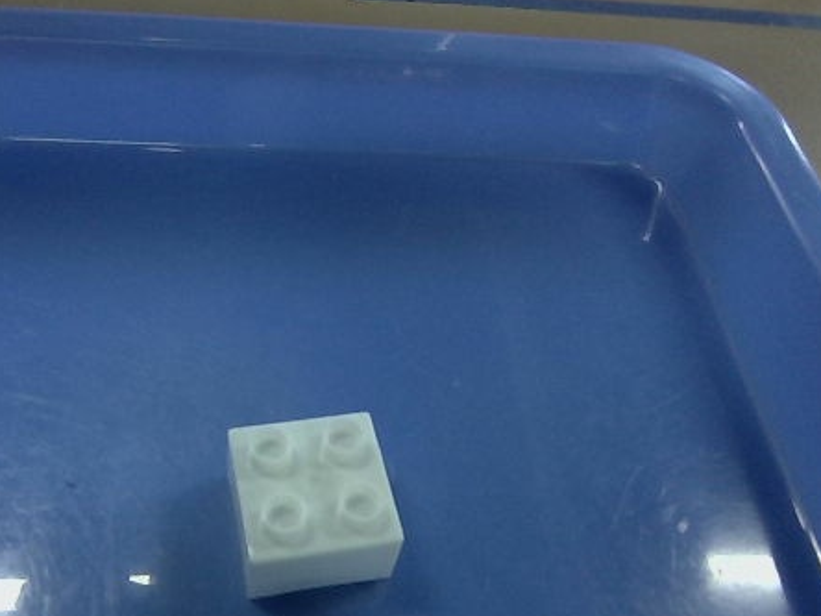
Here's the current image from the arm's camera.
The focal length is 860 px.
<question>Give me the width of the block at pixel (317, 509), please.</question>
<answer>About 1.3 in</answer>
